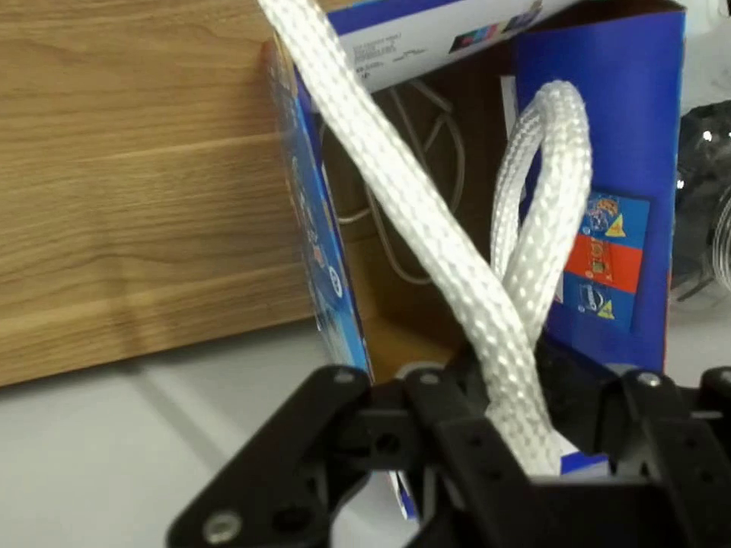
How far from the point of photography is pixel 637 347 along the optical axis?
0.301 m

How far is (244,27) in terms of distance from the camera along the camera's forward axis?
0.394 meters

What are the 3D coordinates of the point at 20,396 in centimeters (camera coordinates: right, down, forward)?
(-28.2, 10.1, 47.9)

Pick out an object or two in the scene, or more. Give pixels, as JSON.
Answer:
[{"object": "white rope", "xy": [480, 305]}, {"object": "thin white cord", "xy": [459, 164]}]

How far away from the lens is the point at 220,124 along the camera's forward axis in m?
0.416

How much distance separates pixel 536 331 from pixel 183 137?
0.337 m

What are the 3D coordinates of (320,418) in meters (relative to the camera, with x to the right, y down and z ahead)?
(-0.009, 0.028, 0.109)

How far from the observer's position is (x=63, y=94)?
38.6cm

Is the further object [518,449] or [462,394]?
[462,394]

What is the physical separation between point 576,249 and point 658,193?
0.186ft

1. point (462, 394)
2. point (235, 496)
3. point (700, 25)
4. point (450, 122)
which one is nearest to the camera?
point (235, 496)

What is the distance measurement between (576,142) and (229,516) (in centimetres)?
13.1

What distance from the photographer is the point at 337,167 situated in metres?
0.443

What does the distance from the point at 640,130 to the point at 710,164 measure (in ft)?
0.753

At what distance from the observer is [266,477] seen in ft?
0.311

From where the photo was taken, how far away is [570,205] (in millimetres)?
152

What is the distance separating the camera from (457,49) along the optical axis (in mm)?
240
